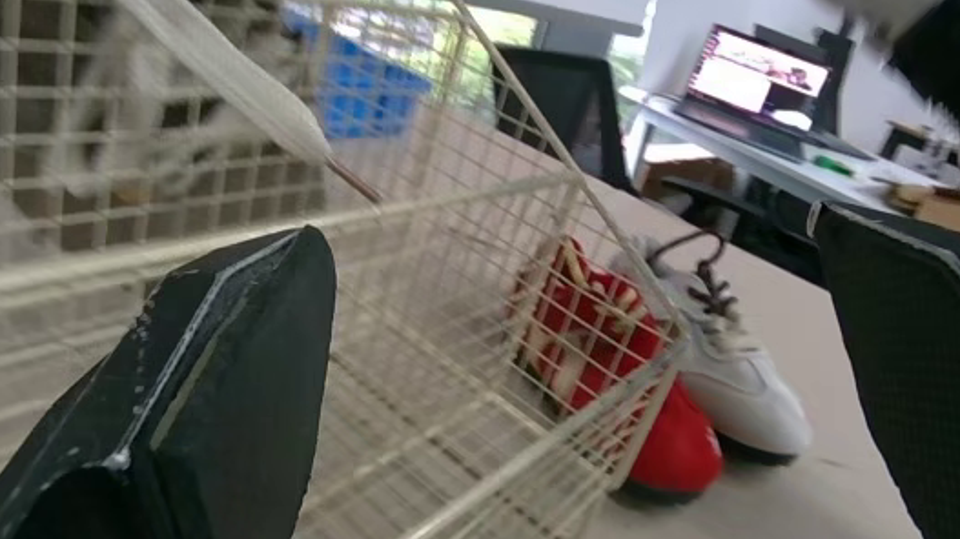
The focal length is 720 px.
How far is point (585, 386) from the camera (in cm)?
36.7
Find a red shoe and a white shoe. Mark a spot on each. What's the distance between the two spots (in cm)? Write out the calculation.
Red shoe: at (678, 461), depth ≈ 32.7 cm
White shoe: at (731, 377), depth ≈ 39.4 cm
Gap in the image plane ≈ 5.0 cm
Depth gap = 39.4 - 32.7 = 6.7 cm
Distance = √(gap in the image plane² + depth gap²) = √(5.0² + 6.7²) = 8.4 cm
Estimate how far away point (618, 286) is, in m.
0.395
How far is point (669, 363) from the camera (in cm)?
27.6
